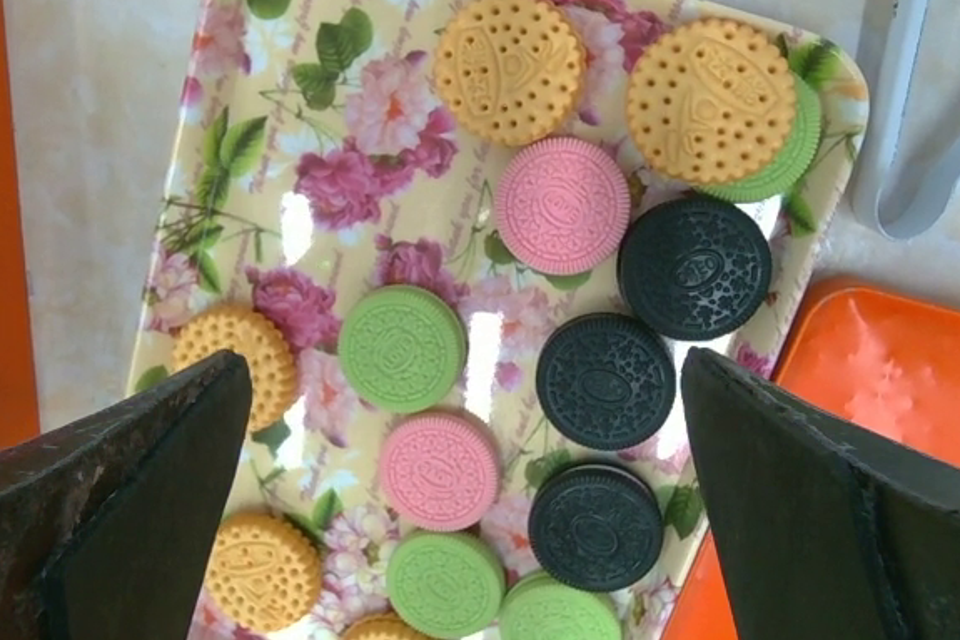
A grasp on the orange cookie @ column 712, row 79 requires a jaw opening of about 47 mm.
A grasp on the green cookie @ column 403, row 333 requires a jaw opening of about 44 mm.
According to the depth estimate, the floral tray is 257 mm from the camera.
